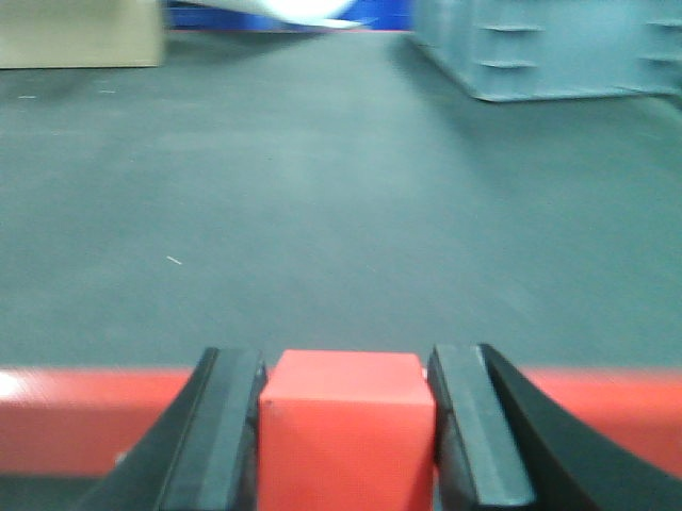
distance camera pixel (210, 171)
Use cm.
66.9 cm.
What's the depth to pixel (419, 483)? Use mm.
91 mm.
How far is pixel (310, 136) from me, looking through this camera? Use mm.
771 mm.
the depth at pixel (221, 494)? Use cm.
6.7 cm.
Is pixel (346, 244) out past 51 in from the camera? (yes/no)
No.
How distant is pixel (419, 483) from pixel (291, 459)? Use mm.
22 mm.
